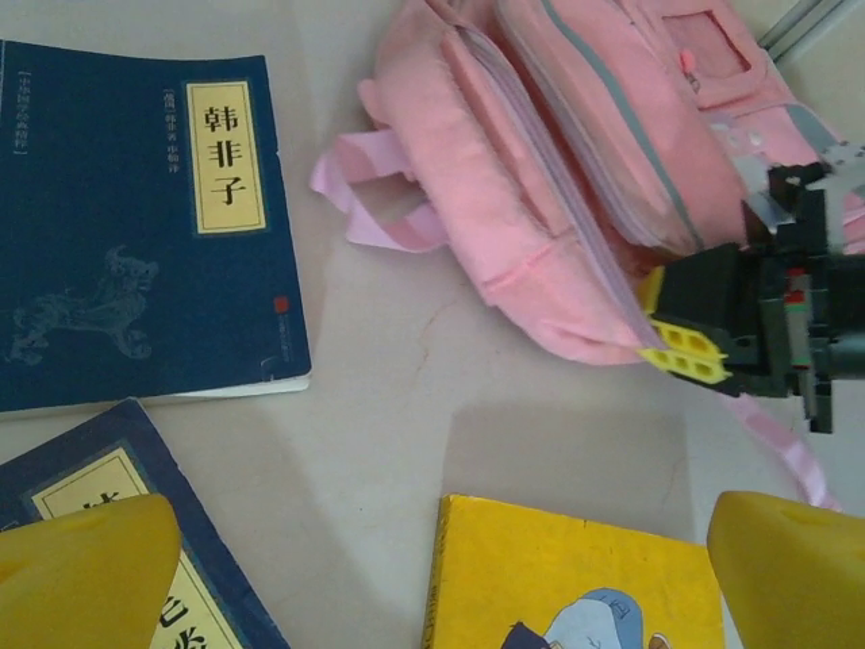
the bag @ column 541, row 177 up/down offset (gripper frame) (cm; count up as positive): +2.4
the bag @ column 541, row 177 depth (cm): 26.1
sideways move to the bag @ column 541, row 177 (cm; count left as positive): -5.0
